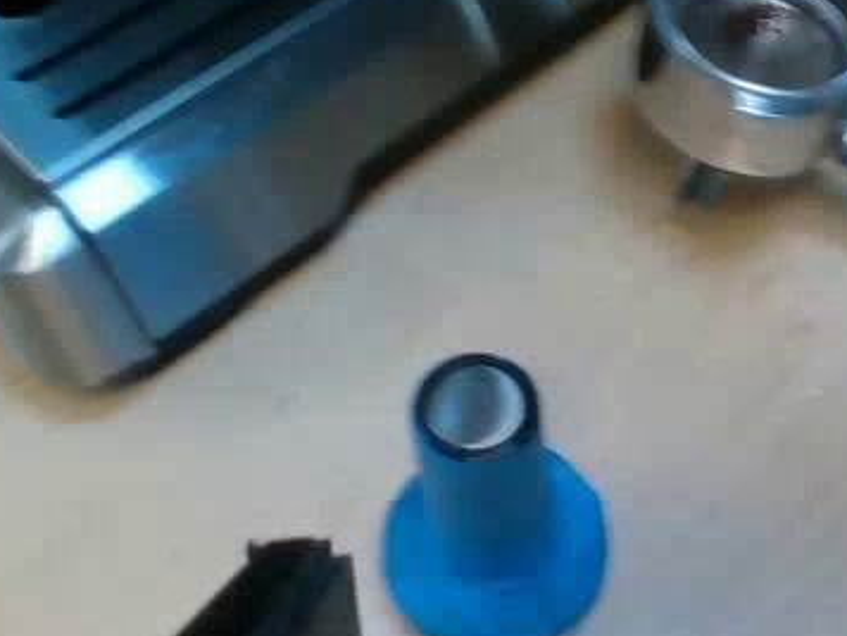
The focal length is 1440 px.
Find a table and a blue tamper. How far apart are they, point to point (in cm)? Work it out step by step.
Table: pixel (817, 463), depth ≈ 34.5 cm
Blue tamper: pixel (496, 522), depth ≈ 28.3 cm
Gap across the image ≈ 7.3 cm
Depth gap = 34.5 − 28.3 = 6.2 cm
Total distance = √(gap across the image² + depth gap²) = √(7.3² + 6.2²) = 9.6 cm
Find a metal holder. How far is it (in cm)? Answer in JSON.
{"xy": [767, 36], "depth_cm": 36.2}
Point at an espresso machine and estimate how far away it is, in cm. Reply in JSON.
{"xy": [243, 8], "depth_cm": 34.8}
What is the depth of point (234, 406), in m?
0.351
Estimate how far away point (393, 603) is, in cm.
32.3
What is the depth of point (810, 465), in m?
0.345
